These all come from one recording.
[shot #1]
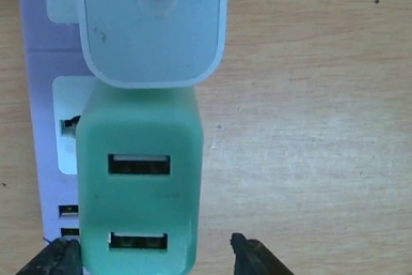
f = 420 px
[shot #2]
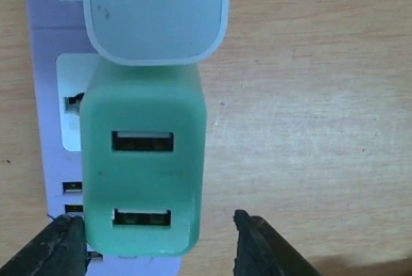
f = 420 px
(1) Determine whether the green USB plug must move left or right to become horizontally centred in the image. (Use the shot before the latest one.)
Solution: right
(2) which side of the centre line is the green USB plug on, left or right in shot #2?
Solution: left
